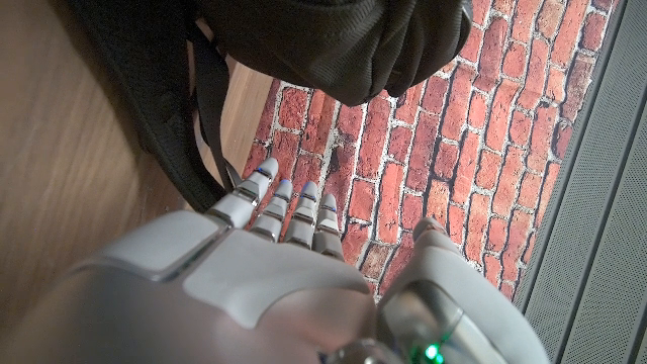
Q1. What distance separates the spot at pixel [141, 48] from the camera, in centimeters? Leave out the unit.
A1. 11.9

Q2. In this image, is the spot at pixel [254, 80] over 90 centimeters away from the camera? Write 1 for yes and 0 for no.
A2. 0

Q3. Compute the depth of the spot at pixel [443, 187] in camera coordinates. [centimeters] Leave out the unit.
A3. 58.8

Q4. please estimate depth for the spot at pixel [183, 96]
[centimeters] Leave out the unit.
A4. 16.6

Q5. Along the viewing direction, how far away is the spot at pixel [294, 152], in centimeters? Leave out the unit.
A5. 51.7

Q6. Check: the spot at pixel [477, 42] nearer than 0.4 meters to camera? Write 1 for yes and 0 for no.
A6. 0

